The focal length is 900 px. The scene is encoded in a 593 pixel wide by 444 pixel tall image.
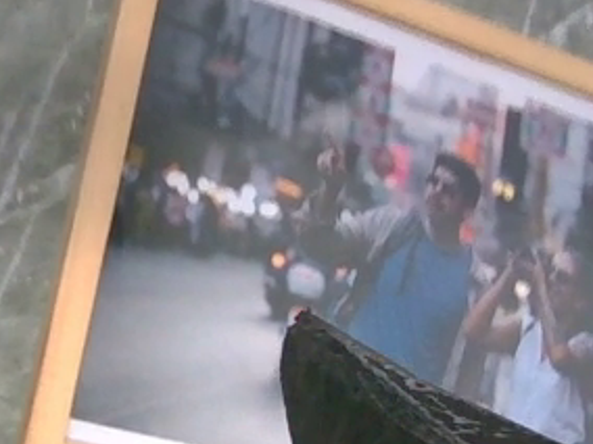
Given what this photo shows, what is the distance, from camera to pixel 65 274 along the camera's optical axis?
470mm

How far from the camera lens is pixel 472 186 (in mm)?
618

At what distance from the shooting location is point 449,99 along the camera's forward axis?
621 millimetres

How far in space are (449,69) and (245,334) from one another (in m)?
0.231

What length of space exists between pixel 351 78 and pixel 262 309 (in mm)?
160

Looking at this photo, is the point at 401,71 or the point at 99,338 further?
the point at 401,71

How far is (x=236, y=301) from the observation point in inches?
20.41

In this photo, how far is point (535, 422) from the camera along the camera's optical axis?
2.002 feet

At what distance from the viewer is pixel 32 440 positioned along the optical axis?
445 mm

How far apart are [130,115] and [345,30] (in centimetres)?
16.0

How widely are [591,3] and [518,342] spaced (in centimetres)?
26.2

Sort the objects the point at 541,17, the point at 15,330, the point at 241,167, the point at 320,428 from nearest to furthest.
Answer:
the point at 320,428 → the point at 15,330 → the point at 241,167 → the point at 541,17

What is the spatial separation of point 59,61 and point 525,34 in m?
0.336

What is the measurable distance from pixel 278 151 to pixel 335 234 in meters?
0.060

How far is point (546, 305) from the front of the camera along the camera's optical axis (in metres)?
0.630

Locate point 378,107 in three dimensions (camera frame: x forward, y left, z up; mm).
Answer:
(591, -48, 71)

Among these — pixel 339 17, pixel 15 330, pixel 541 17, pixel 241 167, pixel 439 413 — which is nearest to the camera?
pixel 439 413

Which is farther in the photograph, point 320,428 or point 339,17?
point 339,17

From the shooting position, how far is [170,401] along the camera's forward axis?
0.489 m

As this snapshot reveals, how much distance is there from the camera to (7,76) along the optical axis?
1.560 feet

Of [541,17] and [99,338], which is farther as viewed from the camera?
[541,17]

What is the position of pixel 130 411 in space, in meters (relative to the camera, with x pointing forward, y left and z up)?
(0.478, 0.088, -0.102)

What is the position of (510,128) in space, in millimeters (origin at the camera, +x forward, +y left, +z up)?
(643, -134, 62)
